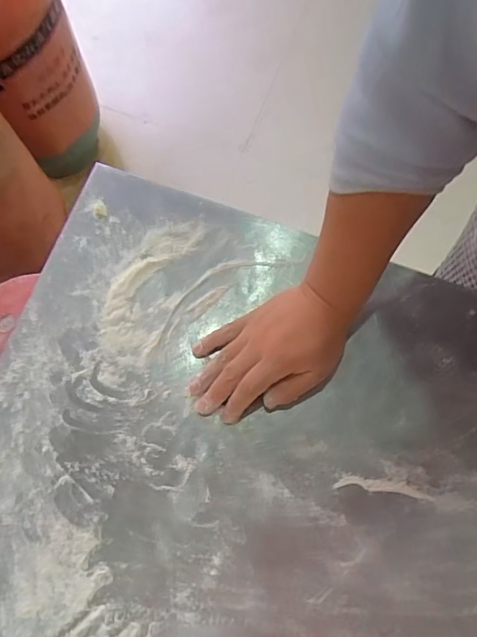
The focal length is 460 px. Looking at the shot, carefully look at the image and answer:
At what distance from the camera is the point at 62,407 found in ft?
1.426

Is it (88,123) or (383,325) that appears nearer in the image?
(383,325)

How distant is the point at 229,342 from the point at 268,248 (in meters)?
0.111

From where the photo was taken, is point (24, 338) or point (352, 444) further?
point (24, 338)

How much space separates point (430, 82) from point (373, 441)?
285mm

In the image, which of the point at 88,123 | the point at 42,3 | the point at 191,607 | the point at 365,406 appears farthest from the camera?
the point at 88,123

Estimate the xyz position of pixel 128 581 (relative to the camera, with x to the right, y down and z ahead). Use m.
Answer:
(-0.097, 0.232, 0.382)

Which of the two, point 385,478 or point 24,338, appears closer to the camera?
point 385,478

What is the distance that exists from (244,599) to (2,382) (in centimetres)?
30.2

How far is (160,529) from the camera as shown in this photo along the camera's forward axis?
15.54 inches

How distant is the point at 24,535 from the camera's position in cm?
39.5

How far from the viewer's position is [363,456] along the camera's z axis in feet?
1.353

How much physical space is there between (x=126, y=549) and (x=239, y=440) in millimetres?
139

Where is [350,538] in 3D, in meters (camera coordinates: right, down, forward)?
(0.099, 0.197, 0.390)

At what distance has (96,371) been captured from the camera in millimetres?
446

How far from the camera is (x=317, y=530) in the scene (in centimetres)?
39.3

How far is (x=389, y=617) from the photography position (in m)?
0.370

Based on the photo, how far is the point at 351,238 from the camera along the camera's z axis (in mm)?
365

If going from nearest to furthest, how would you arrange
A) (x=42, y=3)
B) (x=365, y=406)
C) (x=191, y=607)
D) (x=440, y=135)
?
(x=440, y=135), (x=191, y=607), (x=365, y=406), (x=42, y=3)

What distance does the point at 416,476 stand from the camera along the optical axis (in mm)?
404

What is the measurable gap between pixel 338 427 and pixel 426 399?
0.088 meters

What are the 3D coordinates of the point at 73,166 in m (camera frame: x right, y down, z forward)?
(-0.453, -0.404, 1.320)

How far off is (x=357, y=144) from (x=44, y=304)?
32.9 centimetres
